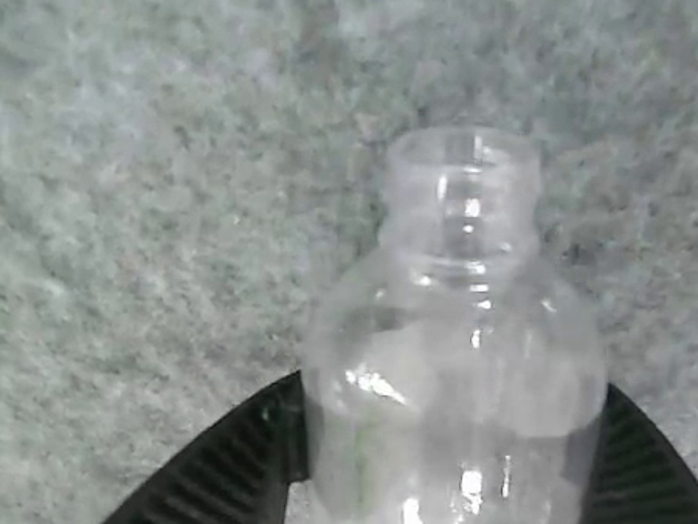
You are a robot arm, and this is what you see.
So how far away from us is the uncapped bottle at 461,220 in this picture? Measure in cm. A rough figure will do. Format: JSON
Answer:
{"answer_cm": 10}
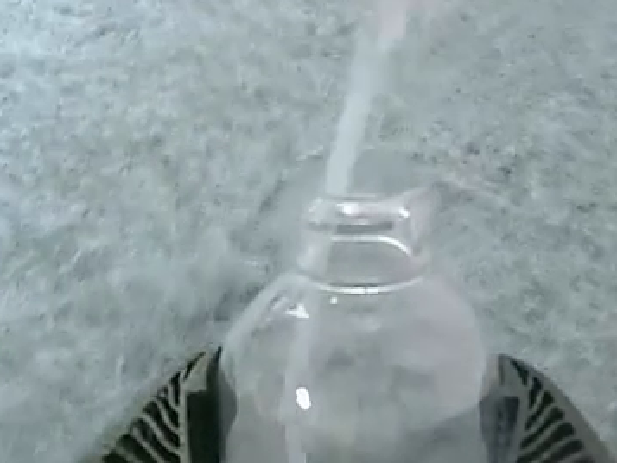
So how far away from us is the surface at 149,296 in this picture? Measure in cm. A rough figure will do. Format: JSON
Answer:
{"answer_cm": 28}
